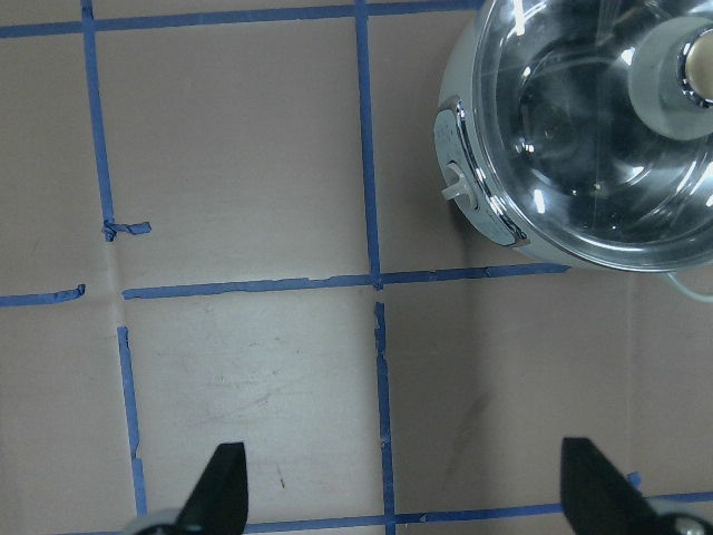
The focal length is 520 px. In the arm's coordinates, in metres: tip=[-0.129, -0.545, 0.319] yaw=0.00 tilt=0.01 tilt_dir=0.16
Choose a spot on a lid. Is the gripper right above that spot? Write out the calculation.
Lid: pixel (593, 89)
Going straight down, the gripper lands at: (369, 294)
Error right in the picture ≈ 0.176 m
Error up in the picture ≈ 0.169 m
Picture right, in the arm's axes = (cos(yaw), sin(yaw)) = (cos(0.00), sin(0.00)) = (1.000, 0.000)
Picture up, in the arm's axes = (-sin(yaw), cos(yaw)) = (0.000, 1.000)
Move = error right × picture right + error up × picture up = 0.176 × (1.000, 0.000) + 0.169 × (0.000, 1.000) = (0.176, 0.169) m
Goal = tip + move = (-0.129, -0.545) + (0.176, 0.169) = (0.047, -0.376) m
Distance to move = √(0.176² + 0.169²) = 0.244 m
Lined up (within 0.02 m)? 0.244 ≥ 0.02, so no
